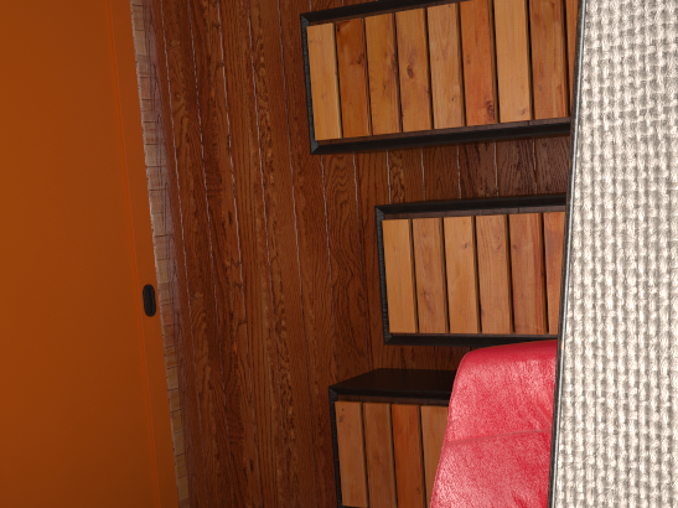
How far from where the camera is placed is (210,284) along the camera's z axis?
377 centimetres

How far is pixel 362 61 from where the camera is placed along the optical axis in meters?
3.00

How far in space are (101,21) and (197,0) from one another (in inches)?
12.6

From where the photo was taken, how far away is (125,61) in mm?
3738

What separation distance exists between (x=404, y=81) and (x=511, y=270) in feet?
1.89

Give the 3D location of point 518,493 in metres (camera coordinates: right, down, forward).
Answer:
(0.32, 0.43, 1.92)

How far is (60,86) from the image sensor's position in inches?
138

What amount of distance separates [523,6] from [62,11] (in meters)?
1.54

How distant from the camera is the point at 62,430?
3.45m

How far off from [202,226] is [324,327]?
1.89 ft

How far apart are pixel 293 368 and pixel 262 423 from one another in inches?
9.6

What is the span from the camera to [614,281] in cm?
30

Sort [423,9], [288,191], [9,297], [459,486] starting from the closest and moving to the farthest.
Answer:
[459,486] < [423,9] < [9,297] < [288,191]

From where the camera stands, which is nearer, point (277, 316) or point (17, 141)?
point (17, 141)

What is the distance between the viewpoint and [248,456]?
3753 millimetres

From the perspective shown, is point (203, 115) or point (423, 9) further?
point (203, 115)

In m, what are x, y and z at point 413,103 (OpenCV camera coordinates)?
(0.20, -0.39, 2.93)

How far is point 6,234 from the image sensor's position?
130 inches

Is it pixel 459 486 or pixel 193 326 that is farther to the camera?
pixel 193 326

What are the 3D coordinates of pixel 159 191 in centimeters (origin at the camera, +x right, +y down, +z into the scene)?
(-62, -21, 385)

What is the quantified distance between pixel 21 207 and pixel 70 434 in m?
0.73

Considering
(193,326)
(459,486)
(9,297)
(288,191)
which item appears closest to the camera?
(459,486)

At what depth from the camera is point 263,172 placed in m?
3.61
